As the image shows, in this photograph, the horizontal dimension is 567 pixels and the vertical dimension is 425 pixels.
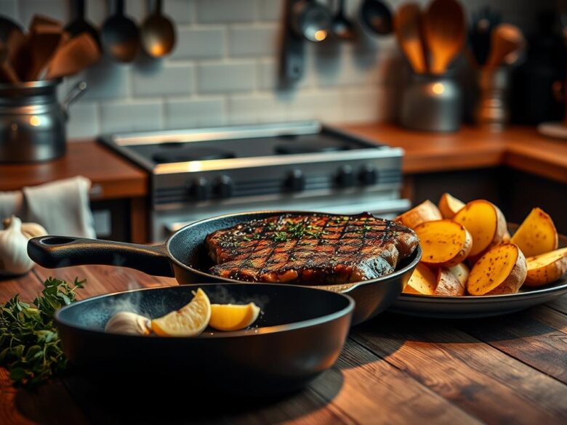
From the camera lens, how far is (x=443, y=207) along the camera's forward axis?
1474 millimetres

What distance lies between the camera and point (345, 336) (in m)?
0.98

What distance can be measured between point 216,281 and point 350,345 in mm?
220

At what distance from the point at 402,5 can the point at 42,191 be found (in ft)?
5.06

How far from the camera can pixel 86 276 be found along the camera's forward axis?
1487 millimetres

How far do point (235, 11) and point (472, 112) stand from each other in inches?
39.6

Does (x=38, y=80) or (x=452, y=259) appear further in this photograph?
(x=38, y=80)

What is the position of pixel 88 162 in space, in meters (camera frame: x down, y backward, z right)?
(-0.15, -2.59, -0.58)

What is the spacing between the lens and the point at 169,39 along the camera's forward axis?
292 cm

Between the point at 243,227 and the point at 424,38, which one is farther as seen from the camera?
the point at 424,38

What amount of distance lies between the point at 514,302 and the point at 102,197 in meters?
1.47

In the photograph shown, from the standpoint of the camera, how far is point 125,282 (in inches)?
56.9

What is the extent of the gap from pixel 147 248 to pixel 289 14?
6.98 feet

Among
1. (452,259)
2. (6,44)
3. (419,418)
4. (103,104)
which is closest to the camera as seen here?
(419,418)

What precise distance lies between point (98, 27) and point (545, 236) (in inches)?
75.2

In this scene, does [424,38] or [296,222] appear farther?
[424,38]

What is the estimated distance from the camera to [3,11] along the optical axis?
2738 millimetres

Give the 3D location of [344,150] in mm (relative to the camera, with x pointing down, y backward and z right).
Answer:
(-201, -2805, 195)

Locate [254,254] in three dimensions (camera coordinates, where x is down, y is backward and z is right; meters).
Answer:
(0.06, -1.17, -0.04)

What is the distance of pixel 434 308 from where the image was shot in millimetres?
1206

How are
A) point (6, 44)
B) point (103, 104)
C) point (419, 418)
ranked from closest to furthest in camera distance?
1. point (419, 418)
2. point (6, 44)
3. point (103, 104)

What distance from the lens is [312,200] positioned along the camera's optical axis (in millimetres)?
2702

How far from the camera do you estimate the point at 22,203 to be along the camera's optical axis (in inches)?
90.1
